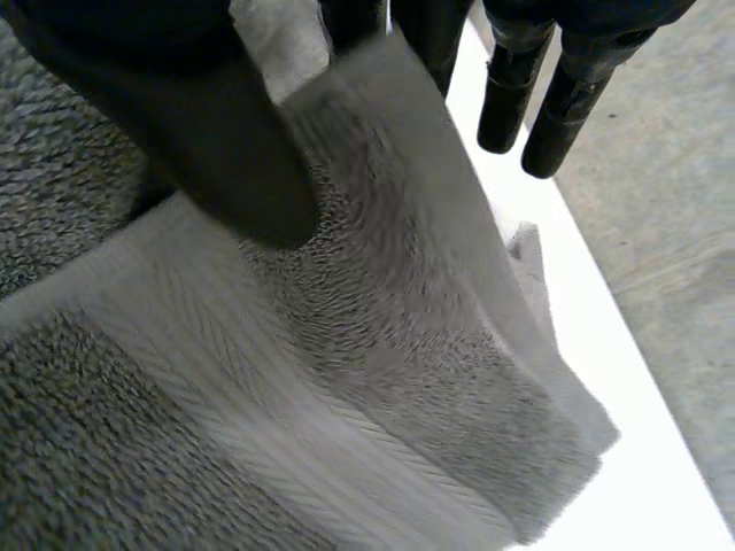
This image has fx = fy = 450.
quick check: the spot at column 602, row 155 or the spot at column 592, row 316 closer to cam?
(a) the spot at column 592, row 316
(b) the spot at column 602, row 155
Answer: (a)
How far is the spot at column 538, row 86 beyond the spot at column 640, row 325 as seen from the camera?
(a) 6 in
(b) 10 in
Answer: (a)
Find the distance between the spot at column 696, row 290 and the camera.
(a) 19 in
(b) 38 in
Answer: (a)
Not the pixel distance, the real one: how far is the spot at column 602, row 155 from the spot at column 623, row 263?
(a) 3 in
(b) 6 in
Answer: (b)
Please give distance of the spot at column 592, row 316 from the spot at column 696, row 290.
(a) 11 in
(b) 5 in
Answer: (b)
Give the 3D distance separating the spot at column 640, row 325 and the spot at column 538, row 86.
(a) 8 in
(b) 15 in
Answer: (b)
Need depth of the spot at column 659, row 229 from the camera.
(a) 4 in
(b) 12 in
(c) 7 in
(d) 20 in
Answer: (d)
